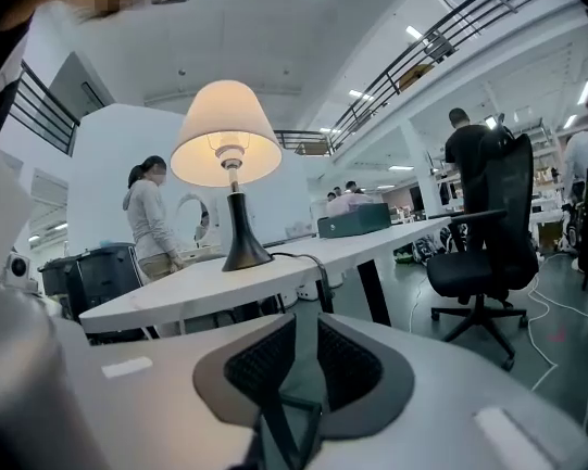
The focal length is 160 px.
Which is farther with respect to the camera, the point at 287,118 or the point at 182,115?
the point at 287,118

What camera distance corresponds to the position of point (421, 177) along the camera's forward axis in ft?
7.19

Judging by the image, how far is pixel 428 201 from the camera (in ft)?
7.09

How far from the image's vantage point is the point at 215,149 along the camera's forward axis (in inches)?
11.18

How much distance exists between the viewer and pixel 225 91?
0.747 feet

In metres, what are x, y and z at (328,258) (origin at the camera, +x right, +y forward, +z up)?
(0.041, 0.192, -0.029)

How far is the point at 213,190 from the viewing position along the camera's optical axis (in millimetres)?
2132

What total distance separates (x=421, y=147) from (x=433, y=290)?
7.537ft

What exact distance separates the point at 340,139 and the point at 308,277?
5545 mm

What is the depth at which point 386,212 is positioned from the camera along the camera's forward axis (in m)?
0.47

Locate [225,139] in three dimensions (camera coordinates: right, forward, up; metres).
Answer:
(-0.131, 0.276, 0.180)

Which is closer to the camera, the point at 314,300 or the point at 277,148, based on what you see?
the point at 277,148

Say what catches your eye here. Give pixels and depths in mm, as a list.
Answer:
- white marble-veined counter (213, 292): 136 mm

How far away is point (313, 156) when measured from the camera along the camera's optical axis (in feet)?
14.42

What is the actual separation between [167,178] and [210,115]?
2.34 meters

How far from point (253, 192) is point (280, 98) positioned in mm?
5343

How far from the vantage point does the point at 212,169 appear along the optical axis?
332mm

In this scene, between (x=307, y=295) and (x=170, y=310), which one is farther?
(x=307, y=295)
